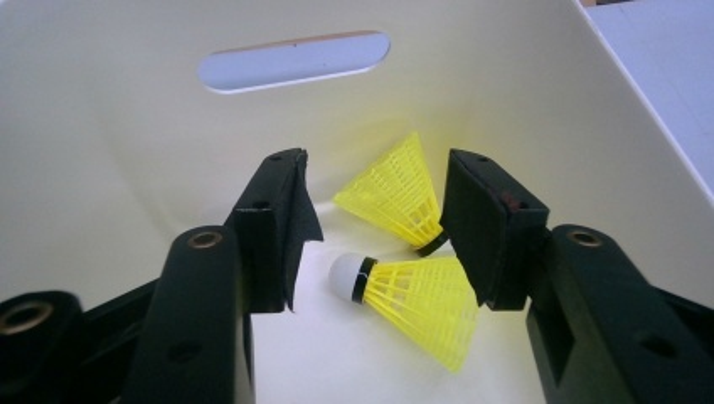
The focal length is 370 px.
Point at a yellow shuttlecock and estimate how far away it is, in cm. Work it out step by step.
Location: (418, 292)
Edges: (391, 322), (434, 258)
Apparent size = sqrt((434 - 391)^2 + (322 - 258)^2) = 77 px
Real size ≈ 4.1 cm
Distance from the camera = focal length * real size / apparent size = 370 * 4.1 / 77 = 19.7 cm
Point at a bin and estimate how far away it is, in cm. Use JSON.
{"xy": [135, 148], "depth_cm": 15.8}
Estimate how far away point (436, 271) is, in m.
0.19
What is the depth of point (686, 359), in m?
0.05
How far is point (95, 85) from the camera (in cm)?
12.9
